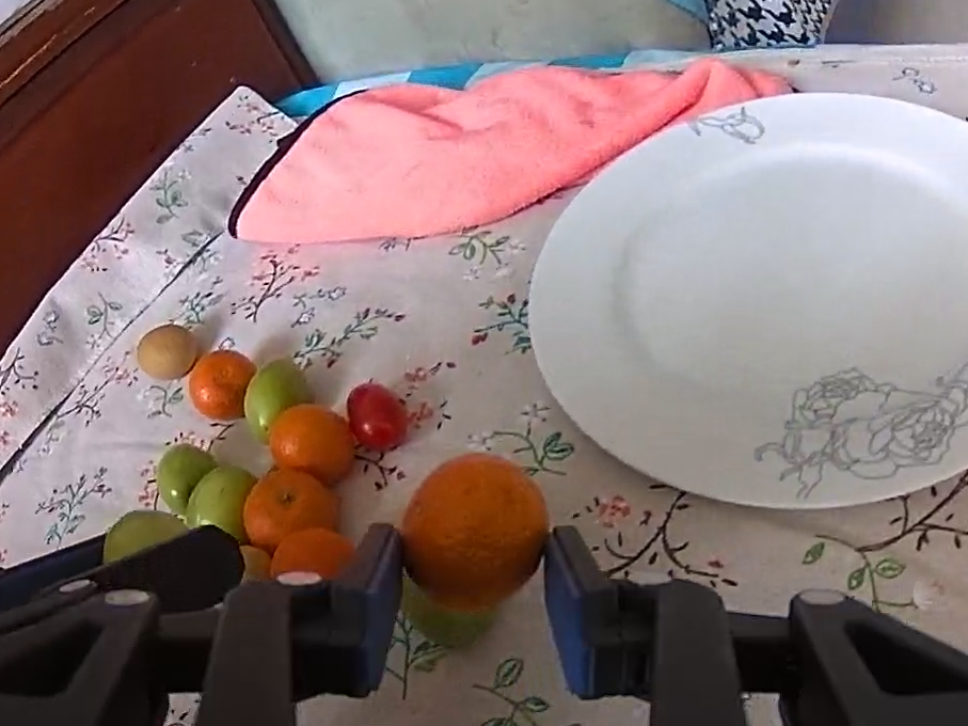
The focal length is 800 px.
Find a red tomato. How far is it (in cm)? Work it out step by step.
Position in the image: (376, 414)
Edge pixels: (359, 386), (393, 449)
Size in the image = √((393 - 359)² + (449 - 386)²) = 72 px
Physical size ≈ 2.7 cm
Distance = focal length × physical size / size in the image = 800 × 2.7 / 72 = 30.0 cm
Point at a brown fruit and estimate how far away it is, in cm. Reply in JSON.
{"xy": [168, 350], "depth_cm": 37.1}
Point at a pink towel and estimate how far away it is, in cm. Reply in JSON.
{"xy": [480, 142], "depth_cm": 37.4}
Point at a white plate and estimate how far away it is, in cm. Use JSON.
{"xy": [811, 292], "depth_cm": 26.1}
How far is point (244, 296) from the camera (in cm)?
40.7
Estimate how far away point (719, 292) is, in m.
0.28
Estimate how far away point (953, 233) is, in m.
0.25
